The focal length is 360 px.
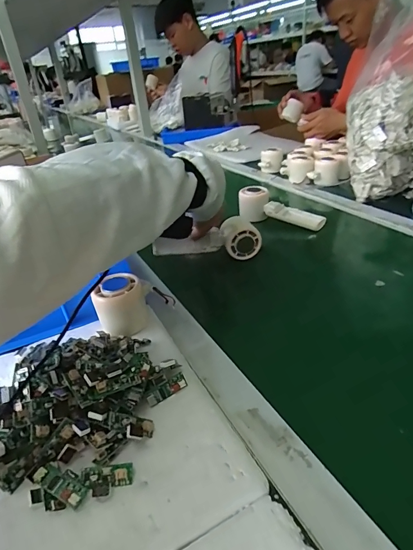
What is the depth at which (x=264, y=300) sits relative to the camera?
0.843m

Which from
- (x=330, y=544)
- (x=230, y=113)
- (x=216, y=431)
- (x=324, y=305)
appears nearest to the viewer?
(x=330, y=544)

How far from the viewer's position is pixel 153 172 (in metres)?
0.336

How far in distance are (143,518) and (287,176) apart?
0.762 m

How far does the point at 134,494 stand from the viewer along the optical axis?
262 millimetres

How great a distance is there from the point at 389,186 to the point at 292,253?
0.231m

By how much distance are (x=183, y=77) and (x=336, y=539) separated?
80.94 inches

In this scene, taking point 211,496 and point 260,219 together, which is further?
point 260,219

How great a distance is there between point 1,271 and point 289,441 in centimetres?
24.7

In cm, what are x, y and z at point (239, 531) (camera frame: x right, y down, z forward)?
(2.1, 16.7, 23.5)

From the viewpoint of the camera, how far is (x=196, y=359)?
0.388 meters

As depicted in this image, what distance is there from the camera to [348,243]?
0.792m

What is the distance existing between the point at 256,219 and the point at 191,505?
0.528m

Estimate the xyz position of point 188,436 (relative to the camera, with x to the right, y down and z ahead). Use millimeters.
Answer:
(-14, 131, 293)

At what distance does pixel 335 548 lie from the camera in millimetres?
231

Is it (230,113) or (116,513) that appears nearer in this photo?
(116,513)

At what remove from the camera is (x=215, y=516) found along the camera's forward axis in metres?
0.245

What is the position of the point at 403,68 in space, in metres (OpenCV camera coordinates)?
(0.384, -0.404, 0.708)

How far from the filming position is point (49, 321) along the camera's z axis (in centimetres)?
42.3

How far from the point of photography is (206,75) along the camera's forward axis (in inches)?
75.33

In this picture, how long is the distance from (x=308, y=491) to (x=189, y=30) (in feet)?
7.179

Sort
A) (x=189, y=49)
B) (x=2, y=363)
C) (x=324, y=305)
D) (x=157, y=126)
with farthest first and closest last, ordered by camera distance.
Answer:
1. (x=189, y=49)
2. (x=157, y=126)
3. (x=324, y=305)
4. (x=2, y=363)

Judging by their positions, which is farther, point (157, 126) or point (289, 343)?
point (157, 126)
